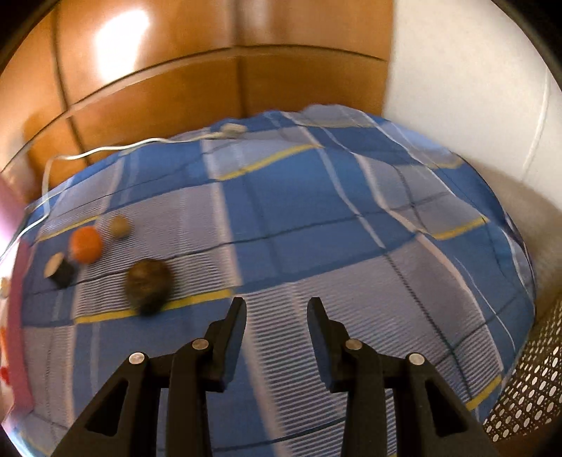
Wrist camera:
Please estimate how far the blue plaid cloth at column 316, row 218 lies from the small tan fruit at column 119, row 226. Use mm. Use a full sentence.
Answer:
The blue plaid cloth at column 316, row 218 and the small tan fruit at column 119, row 226 sit about 204 millimetres from each other.
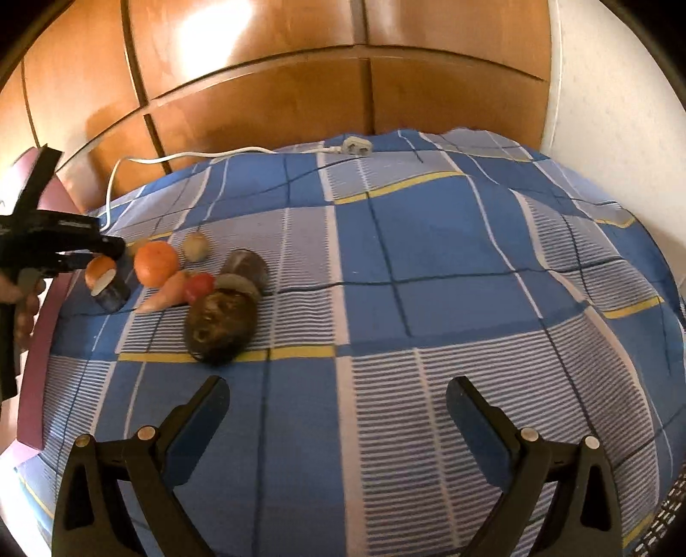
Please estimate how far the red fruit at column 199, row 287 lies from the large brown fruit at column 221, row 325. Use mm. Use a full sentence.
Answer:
The red fruit at column 199, row 287 and the large brown fruit at column 221, row 325 sit about 46 millimetres from each other.
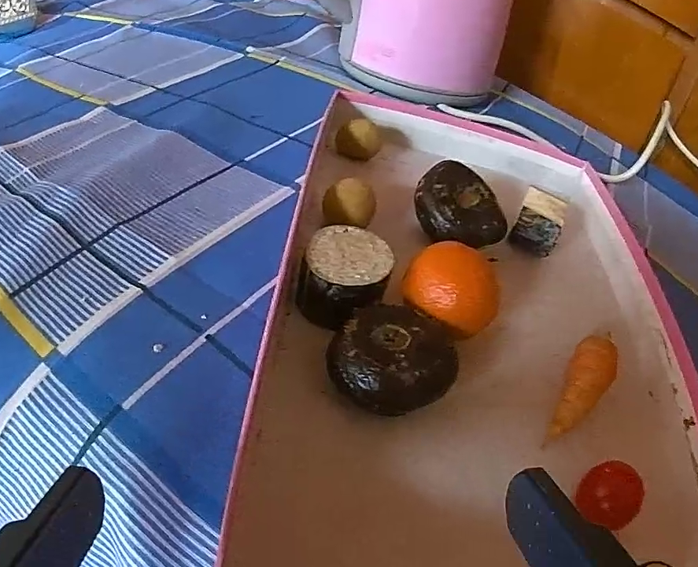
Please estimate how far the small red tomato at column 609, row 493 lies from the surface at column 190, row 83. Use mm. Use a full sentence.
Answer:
The small red tomato at column 609, row 493 and the surface at column 190, row 83 sit about 377 millimetres from each other.
